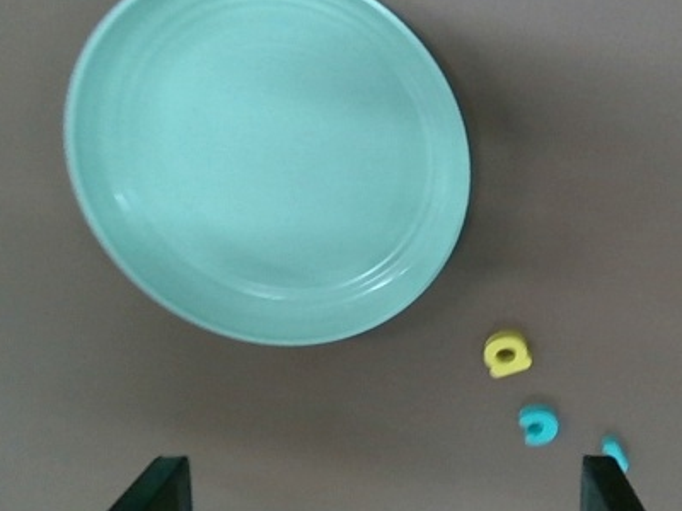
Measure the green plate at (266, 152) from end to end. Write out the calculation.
True size ~ 19.6 cm
Endpoints: (120, 5), (414, 298)
Size in the image = sqrt((414 - 120)**2 + (298 - 5)**2) = 415 px
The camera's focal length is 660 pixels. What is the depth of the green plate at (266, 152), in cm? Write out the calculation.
Depth = focal length * true size / size in the image = 660 * 19.6 / 415 = 31.2 cm
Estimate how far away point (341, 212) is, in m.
0.352
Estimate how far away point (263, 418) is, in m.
0.415
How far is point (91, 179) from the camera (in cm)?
33.3
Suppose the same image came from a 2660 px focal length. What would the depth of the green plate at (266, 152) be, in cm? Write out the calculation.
Depth = focal length * true size / size in the image = 2660 * 19.6 / 415 = 125.6 cm
